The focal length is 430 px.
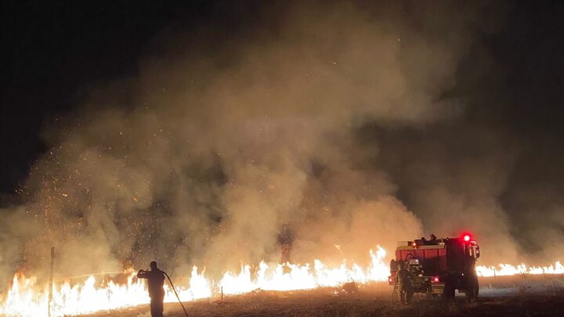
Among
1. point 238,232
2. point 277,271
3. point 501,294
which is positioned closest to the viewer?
point 501,294

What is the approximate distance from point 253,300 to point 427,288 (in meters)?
7.57

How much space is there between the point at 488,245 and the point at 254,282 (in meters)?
30.3

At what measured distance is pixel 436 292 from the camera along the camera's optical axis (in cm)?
1630

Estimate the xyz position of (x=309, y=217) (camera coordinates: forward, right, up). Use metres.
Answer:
(42.28, 2.63, -5.72)

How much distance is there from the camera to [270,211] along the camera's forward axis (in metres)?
36.6

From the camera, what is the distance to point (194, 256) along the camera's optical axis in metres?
38.0

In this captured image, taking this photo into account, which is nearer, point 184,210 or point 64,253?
point 64,253

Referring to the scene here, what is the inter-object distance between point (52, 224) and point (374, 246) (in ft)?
87.5

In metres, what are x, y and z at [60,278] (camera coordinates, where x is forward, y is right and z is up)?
(23.64, -12.05, -6.53)

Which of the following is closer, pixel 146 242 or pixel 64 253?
pixel 64 253

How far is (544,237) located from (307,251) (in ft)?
111

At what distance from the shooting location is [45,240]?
24.5m

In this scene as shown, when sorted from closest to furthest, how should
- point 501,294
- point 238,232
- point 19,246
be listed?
point 501,294, point 19,246, point 238,232

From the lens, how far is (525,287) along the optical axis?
2041cm

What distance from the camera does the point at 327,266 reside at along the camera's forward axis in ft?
122

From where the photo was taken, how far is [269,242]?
37.3m

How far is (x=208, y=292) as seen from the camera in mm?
23875

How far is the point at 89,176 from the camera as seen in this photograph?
1050 inches

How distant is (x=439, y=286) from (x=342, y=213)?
2564cm

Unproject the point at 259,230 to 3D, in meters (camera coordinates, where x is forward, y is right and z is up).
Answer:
(35.97, -1.85, -5.97)

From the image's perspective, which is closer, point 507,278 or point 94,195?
point 94,195

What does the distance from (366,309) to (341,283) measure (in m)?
12.8
